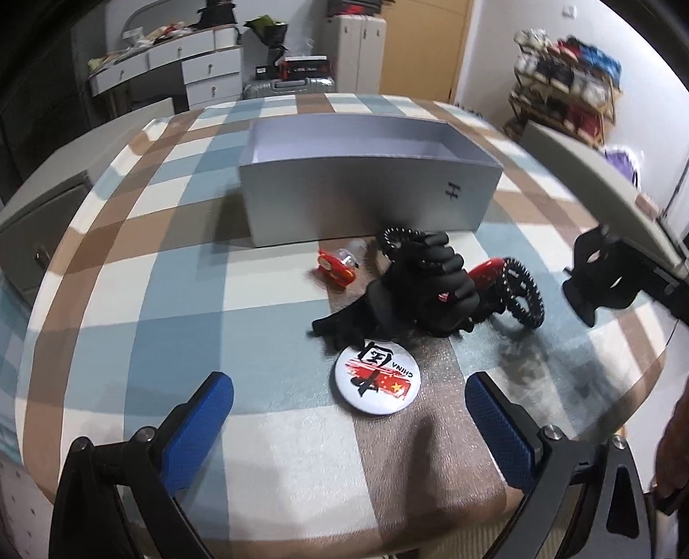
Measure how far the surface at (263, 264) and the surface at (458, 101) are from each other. Roughly 266.2 cm.
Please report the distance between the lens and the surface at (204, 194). Roughly 23.2 cm.
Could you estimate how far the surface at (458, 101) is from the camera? Roughly 199.0 cm.
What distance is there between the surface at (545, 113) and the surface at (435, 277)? Roughly 169.0 cm.
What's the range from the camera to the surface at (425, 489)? Roughly 9.5 cm.
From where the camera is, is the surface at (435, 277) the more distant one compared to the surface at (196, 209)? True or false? False.
